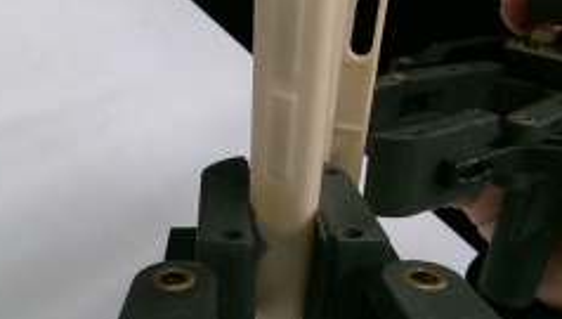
<question>What's the camera's distance to the spot at pixel (253,235)? Measure in cm. Tell me briefly.</question>
<answer>Estimated at 8.7 centimeters.</answer>
<question>Which one is closer to the lens, the spot at pixel (121,291) or the spot at pixel (268,220), in this image? Tell me briefly.</question>
<answer>The spot at pixel (268,220) sits closer.</answer>
<question>Give the 3D distance separating the spot at pixel (501,268) and the spot at pixel (121,291). Measure in cm. Tell me briefly.</question>
<answer>18.0 centimeters</answer>
<question>Depth check: which is nearer the camera, the spot at pixel (97,60) or the spot at pixel (100,296)? Tell me briefly.</question>
<answer>The spot at pixel (100,296) sits closer.</answer>
<question>how far away is the spot at pixel (501,268) from the camera in this shot
Measure in cm. Tell me briefly.</question>
<answer>Approximately 22.7 centimeters.</answer>
<question>distance camera the spot at pixel (86,228)
Measure in cm. Tell me briefly.</question>
<answer>It's 26.8 centimeters away.</answer>
